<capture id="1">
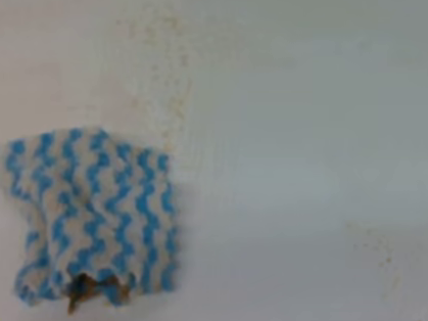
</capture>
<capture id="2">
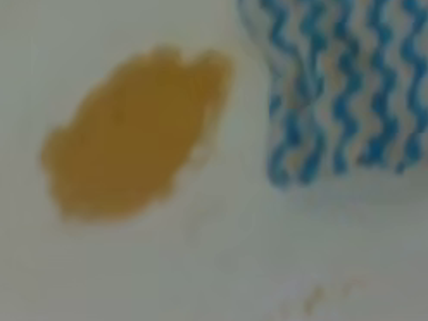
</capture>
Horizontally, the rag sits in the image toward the right.
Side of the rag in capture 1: left.
